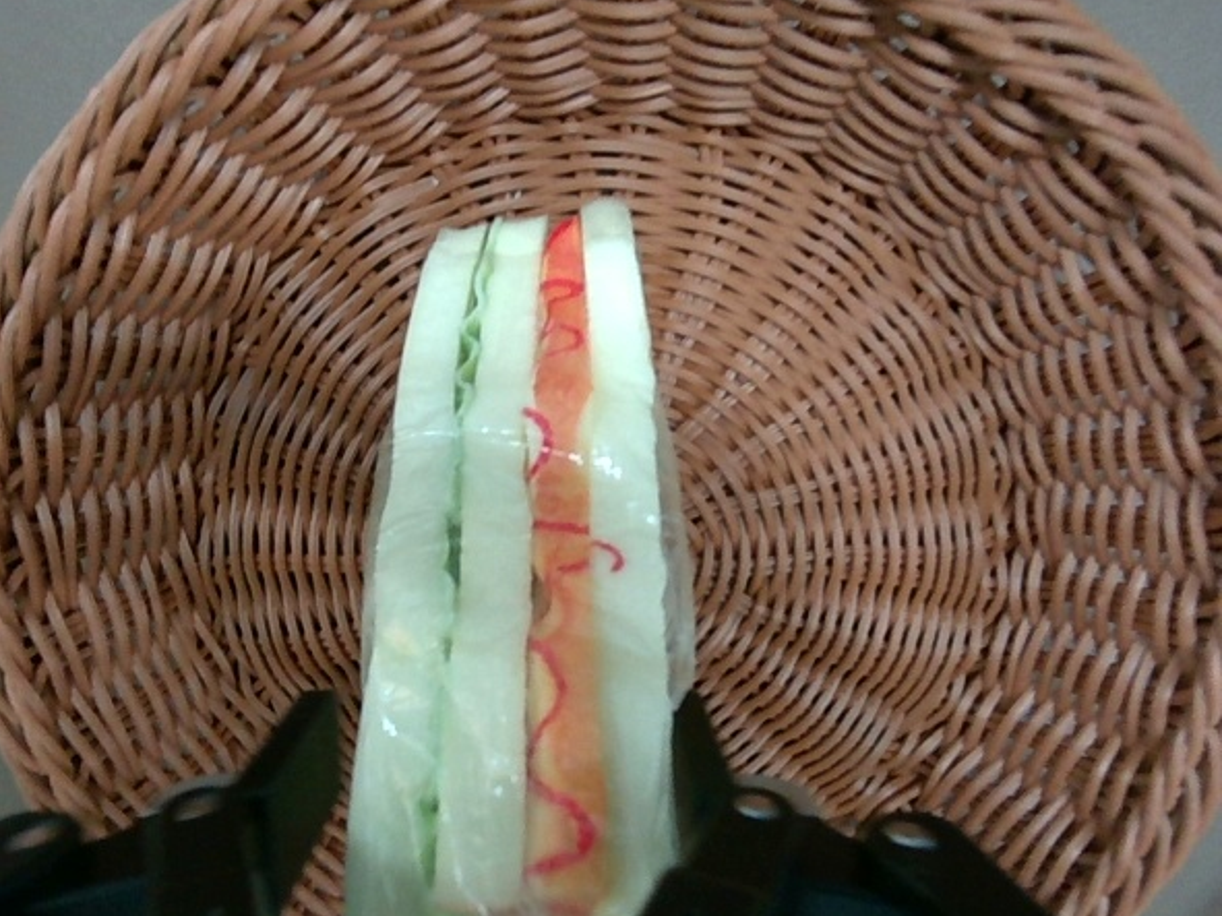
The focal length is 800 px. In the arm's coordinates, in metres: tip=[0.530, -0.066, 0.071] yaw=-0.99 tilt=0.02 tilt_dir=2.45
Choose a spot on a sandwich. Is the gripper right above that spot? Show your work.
Sandwich: at (517, 664)
Going straight down, the gripper lands at: (506, 724)
Gap right in the picture ≈ 0.006 m
Gap up in the picture ≈ 0.031 m
Picture right, in the arm's axes = (cos(yaw), sin(yaw)) = (cos(-0.99), sin(-0.99)) = (0.549, -0.836)
Picture up, in the arm's axes = (-sin(yaw), cos(yaw)) = (0.836, 0.549)
Move = gap right × picture right + gap up × picture up = 0.006 × (0.549, -0.836) + 0.031 × (0.836, 0.549) = (0.029, 0.012) m
Target = tip + move = (0.530, -0.066) + (0.029, 0.012) = (0.559, -0.054) m
Length of the move = √(0.029² + 0.012²) = 0.031 m
Lined up (within 0.02 m)? 0.031 ≥ 0.02, so no
